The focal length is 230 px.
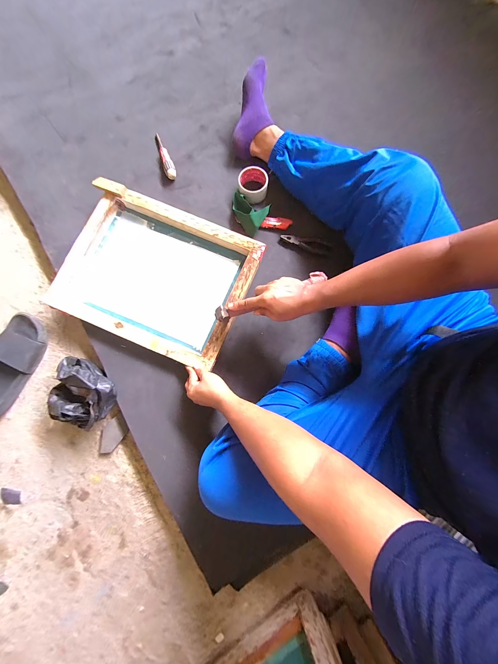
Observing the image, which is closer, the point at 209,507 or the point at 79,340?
the point at 209,507

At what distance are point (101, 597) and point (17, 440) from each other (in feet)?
1.409

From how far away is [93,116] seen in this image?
74.8 cm

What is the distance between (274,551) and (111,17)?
5.712ft

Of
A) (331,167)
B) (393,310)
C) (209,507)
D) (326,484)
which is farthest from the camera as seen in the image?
(331,167)

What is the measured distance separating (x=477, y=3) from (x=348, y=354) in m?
1.243

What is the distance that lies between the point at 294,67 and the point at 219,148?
1.296 ft

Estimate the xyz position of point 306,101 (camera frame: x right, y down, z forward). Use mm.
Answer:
(202, -805, 817)

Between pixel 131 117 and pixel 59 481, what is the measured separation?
109.5cm

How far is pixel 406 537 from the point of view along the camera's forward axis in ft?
0.683

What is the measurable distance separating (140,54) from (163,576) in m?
1.569

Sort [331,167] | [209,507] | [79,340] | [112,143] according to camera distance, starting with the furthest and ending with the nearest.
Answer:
[112,143]
[79,340]
[331,167]
[209,507]

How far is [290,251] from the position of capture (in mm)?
656

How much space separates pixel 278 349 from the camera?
639 mm

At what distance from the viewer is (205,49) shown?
0.777 metres

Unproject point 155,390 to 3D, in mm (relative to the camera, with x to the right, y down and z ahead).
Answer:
(-251, 157, 629)

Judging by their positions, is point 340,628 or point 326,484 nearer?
point 326,484

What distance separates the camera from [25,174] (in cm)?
72.1

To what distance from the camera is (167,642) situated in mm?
539

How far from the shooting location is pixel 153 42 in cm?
80.0

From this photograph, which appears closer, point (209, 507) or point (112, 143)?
point (209, 507)

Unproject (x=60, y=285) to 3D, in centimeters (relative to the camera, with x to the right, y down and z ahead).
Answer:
(-48.5, -12.1, 60.4)

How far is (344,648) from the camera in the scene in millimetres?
468
